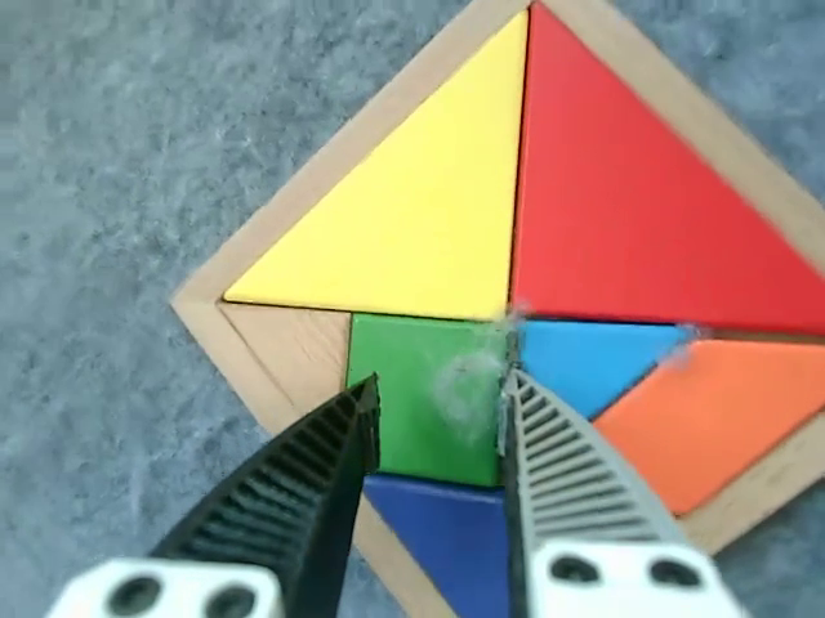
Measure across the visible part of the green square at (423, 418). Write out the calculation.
Real span ~ 3.6 cm
Endpoints: (419, 477), (430, 319)
Apparent span = sqrt((430 - 419)**2 + (477 - 319)**2) = 158 px
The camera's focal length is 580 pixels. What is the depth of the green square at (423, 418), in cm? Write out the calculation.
Distance = focal length * real span / apparent span = 580 * 3.6 / 158 = 13.2 cm
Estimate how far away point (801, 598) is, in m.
0.118
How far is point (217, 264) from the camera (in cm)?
14.2
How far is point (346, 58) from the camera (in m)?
0.144
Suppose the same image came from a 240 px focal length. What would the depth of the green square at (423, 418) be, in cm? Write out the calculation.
Distance = focal length * real span / apparent span = 240 * 3.6 / 158 = 5.5 cm
